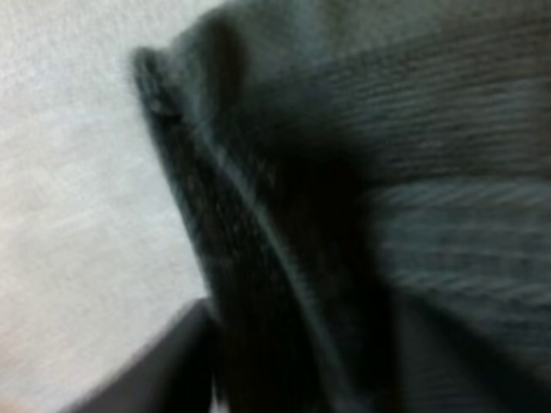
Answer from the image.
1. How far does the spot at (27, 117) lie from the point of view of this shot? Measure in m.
~0.226 meters
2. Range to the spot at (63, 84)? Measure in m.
~0.208 meters
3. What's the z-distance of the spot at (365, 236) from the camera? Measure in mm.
~134 millimeters
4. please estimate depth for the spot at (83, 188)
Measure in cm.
~21.9 centimeters
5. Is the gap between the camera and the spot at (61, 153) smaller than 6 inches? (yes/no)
no
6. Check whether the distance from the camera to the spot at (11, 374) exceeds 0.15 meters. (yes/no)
yes
